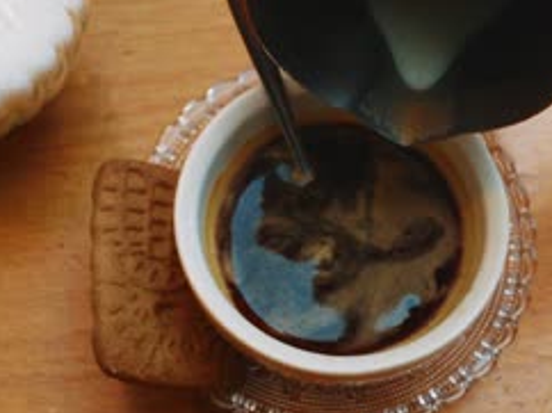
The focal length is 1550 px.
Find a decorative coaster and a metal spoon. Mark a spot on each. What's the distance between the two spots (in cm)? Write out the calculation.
Decorative coaster: pixel (388, 393), depth ≈ 41.8 cm
Metal spoon: pixel (263, 60), depth ≈ 40.7 cm
Offset across the image ≈ 9.5 cm
Depth offset = 41.8 - 40.7 = 1.1 cm
Distance = sqrt(offset across the image^2 + depth offset^2) = sqrt(9.5^2 + 1.1^2) = 9.6 cm
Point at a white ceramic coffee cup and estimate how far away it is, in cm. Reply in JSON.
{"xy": [297, 359], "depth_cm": 38.6}
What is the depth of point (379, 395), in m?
0.42
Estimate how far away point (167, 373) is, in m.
0.40
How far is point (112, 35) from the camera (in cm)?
47.1
